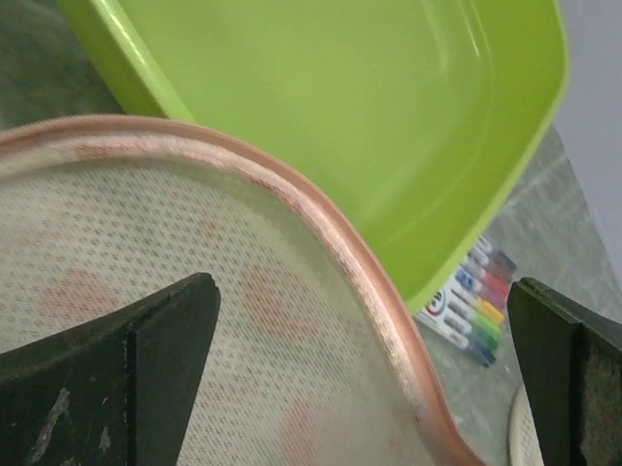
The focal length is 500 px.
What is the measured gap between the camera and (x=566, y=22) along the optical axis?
47.0 cm

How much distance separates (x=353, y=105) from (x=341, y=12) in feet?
0.214

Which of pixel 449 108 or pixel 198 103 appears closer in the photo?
pixel 198 103

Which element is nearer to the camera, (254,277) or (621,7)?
(254,277)

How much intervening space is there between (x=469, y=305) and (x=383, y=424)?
253 millimetres

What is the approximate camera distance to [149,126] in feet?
0.519

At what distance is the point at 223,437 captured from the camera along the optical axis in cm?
16.4

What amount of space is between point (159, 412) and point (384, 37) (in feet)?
1.054

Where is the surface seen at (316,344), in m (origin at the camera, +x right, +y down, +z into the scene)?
(0.002, 0.036, 0.164)

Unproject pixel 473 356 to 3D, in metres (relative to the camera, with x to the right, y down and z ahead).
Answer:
(0.132, 0.101, 0.391)

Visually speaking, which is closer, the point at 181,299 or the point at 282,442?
the point at 181,299

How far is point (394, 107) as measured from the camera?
363 mm

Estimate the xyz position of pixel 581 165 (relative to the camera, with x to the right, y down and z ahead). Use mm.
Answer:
(324, -81, 556)

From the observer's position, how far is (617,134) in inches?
19.92

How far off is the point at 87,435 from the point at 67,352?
15mm

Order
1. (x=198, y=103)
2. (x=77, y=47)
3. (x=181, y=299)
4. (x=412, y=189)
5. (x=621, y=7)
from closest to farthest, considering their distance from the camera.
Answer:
1. (x=181, y=299)
2. (x=77, y=47)
3. (x=198, y=103)
4. (x=412, y=189)
5. (x=621, y=7)

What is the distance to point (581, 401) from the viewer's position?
8.9cm

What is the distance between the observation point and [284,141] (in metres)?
0.300

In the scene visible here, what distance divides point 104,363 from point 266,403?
80mm

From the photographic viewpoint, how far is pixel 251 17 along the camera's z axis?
293 millimetres

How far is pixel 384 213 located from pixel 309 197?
0.588 feet

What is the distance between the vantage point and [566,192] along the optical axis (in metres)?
0.547

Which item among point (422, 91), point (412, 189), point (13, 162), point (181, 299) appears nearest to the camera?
point (181, 299)
